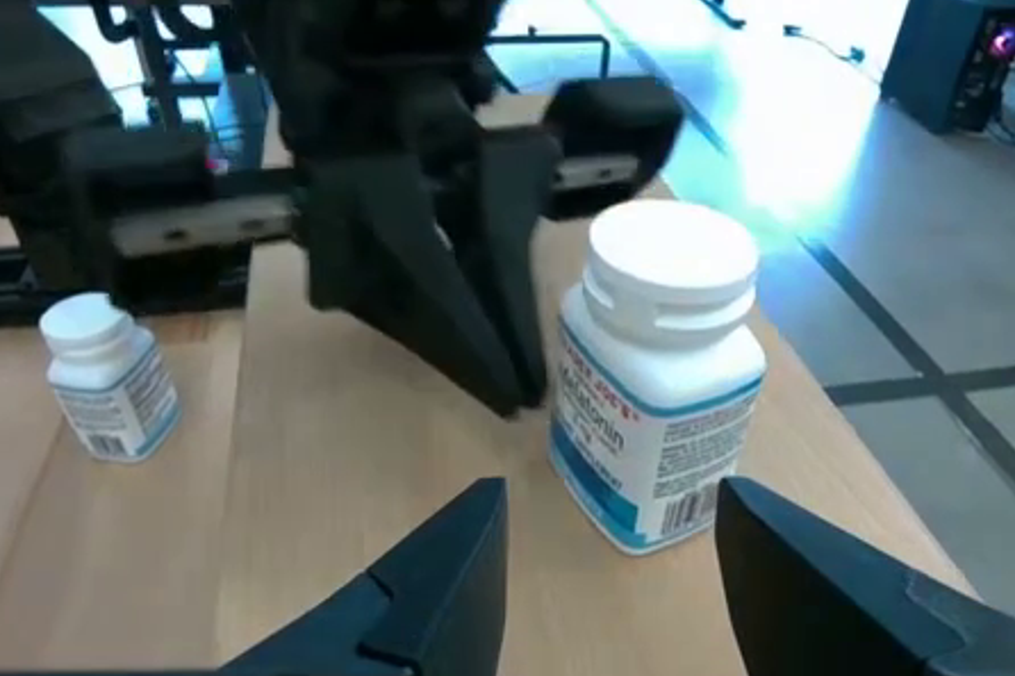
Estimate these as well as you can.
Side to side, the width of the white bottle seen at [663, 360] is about 0.049 metres.
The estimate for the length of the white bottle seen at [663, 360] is 0.092 metres.
